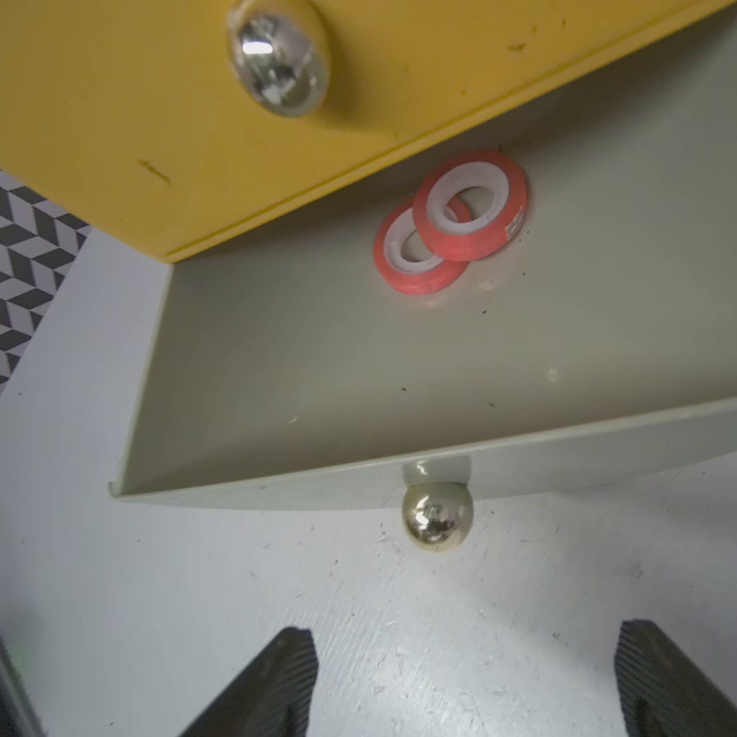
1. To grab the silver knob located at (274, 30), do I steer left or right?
left
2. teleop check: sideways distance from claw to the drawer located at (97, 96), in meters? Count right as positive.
-0.085
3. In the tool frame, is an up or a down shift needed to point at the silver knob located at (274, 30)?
up
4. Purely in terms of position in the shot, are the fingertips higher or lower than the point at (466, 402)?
lower
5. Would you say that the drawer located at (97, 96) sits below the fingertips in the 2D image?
no
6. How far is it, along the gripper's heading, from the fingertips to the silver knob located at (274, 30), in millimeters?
39
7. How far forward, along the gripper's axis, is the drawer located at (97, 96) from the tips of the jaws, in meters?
0.057
